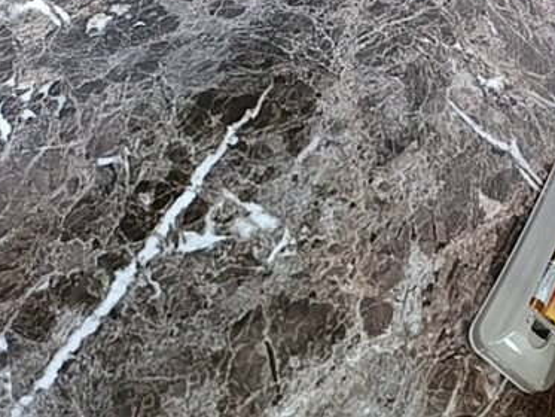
Operator: Find the distance between the spot at pixel x=103, y=386 and the camera. Use cm. Roughly is fine.
Robot: 19 centimeters
Operator: Find out if the spot at pixel x=91, y=289 is farther than 10 centimeters from the camera
Reply YES or NO.
Robot: YES
Operator: The spot at pixel x=5, y=249 is how far from the camera (cm)? Roughly is fine.
Robot: 20 centimeters
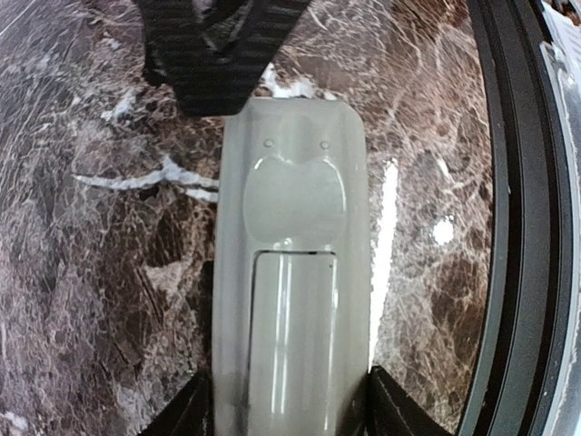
Operator: Find the distance between the spot at pixel x=213, y=68 and the camera. Use cm. Roughly is fine.
Robot: 6 centimeters
Operator: Find out if the spot at pixel x=54, y=163 is farther than 20 centimeters from the camera
Reply YES or NO.
Robot: NO
Operator: The spot at pixel x=399, y=283 is how far from the camera (cm)? Roughly is fine.
Robot: 11 centimeters
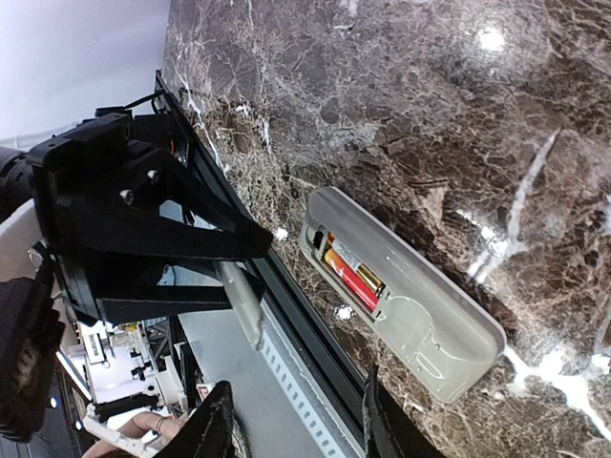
Operator: Find the distance between the spot at pixel x=511, y=237 and the camera. Use cm. Roughly is fine.
Robot: 11 centimeters
Operator: Find out if the spot at pixel x=30, y=88 is farther than 21 centimeters from the camera
Reply YES or NO.
Robot: YES
Operator: The spot at pixel x=41, y=397 is how far from the camera (cm)? Roughly is fine.
Robot: 8 centimeters
